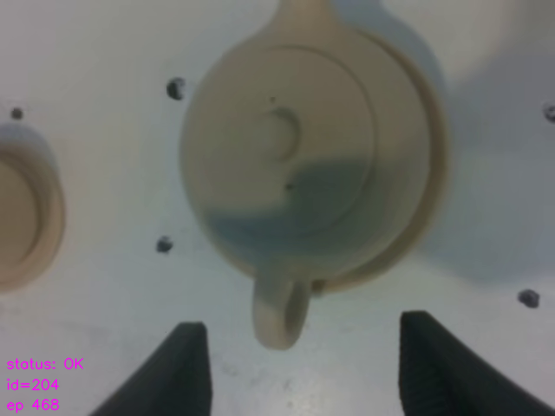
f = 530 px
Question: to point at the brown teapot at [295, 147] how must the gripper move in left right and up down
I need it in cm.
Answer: 0.4 cm right, 3.0 cm up

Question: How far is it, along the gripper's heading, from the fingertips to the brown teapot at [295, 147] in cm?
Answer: 5.3 cm

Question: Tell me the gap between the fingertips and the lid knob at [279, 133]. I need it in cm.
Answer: 6.5 cm

